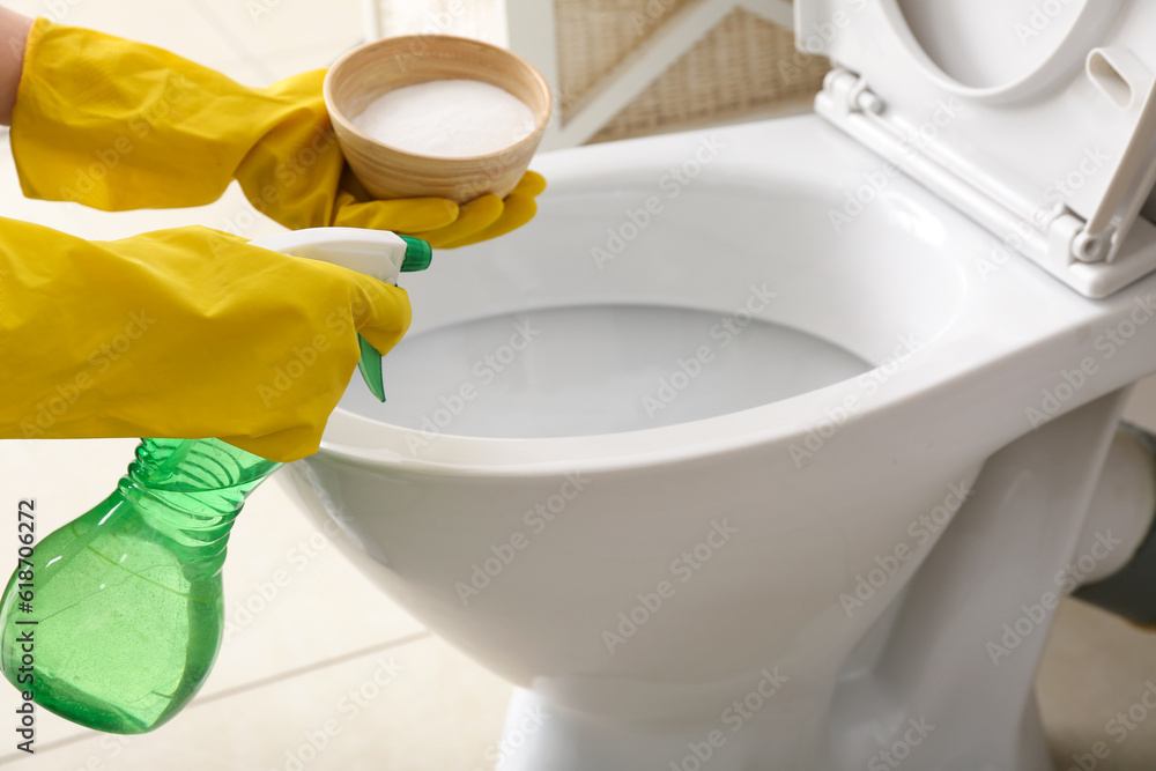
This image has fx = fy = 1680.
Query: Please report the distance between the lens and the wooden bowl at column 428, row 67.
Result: 926 mm
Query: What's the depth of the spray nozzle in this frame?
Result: 782 mm
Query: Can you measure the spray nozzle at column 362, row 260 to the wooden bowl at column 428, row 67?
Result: 187 mm
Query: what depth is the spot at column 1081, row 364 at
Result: 897 mm
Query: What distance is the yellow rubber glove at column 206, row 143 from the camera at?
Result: 890 mm
